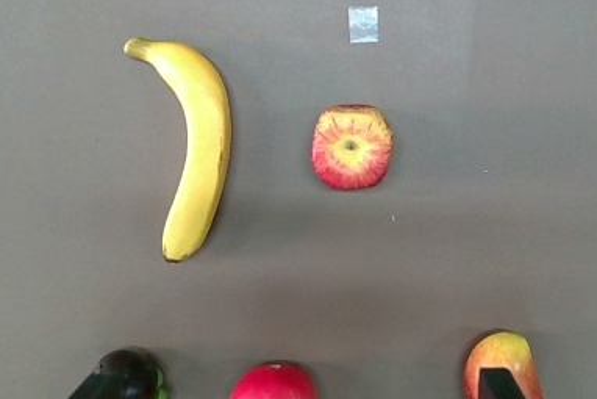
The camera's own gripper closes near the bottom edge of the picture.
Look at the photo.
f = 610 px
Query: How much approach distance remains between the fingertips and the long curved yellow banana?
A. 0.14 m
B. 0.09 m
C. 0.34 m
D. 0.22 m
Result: C. 0.34 m
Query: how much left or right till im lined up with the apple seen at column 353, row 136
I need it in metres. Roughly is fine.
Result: 0.02 m right
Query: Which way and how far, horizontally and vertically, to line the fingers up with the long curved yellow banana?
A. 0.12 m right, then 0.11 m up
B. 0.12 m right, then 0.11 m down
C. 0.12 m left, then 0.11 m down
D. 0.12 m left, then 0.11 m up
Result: D. 0.12 m left, then 0.11 m up
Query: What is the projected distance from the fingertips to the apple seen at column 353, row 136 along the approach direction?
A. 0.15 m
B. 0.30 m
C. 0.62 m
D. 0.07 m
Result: B. 0.30 m
